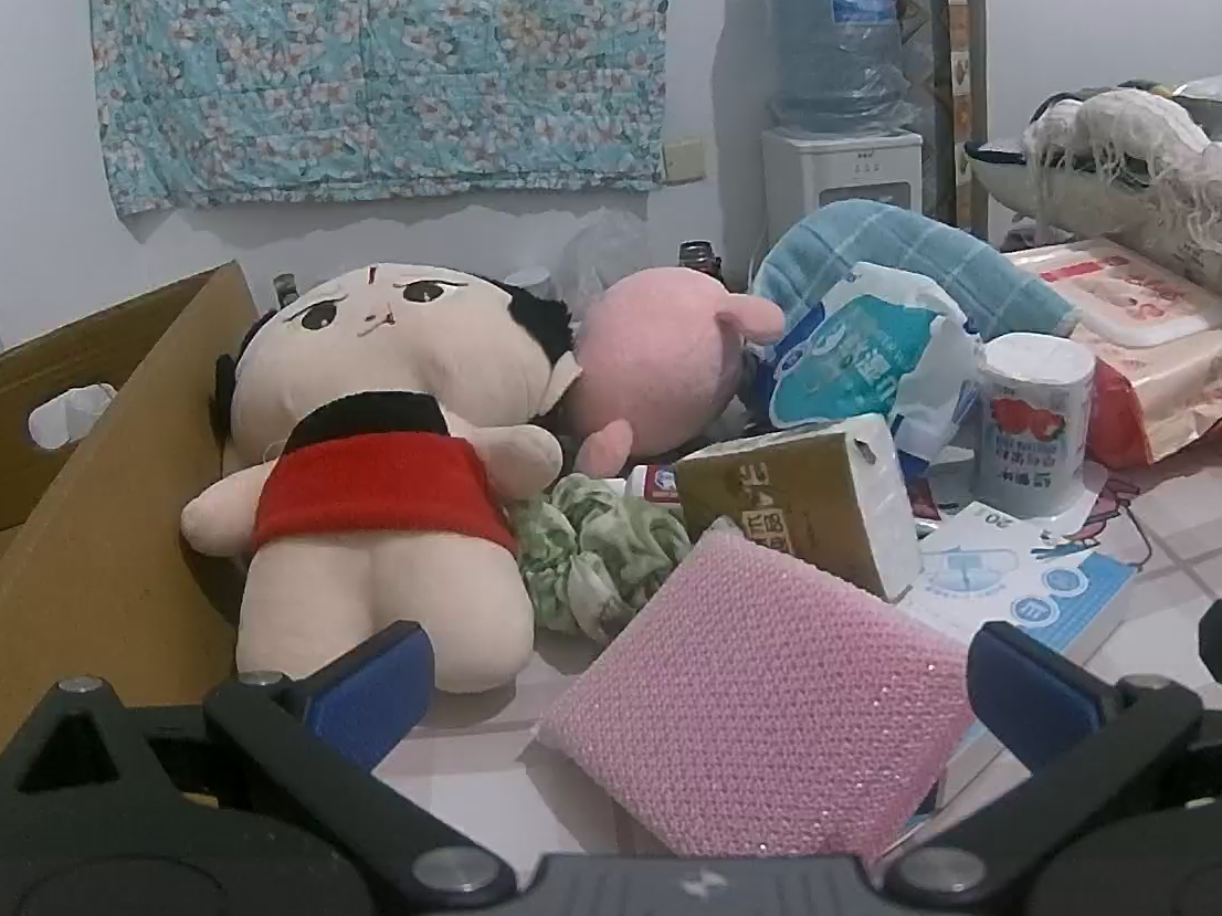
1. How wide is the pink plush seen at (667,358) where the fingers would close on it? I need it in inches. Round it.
3in
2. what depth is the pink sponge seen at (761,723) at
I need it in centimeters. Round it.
20cm
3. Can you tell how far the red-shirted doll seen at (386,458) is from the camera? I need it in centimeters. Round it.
26cm
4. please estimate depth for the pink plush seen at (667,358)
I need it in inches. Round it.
14in
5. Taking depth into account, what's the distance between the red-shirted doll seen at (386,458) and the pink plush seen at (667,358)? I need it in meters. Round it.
0.13m
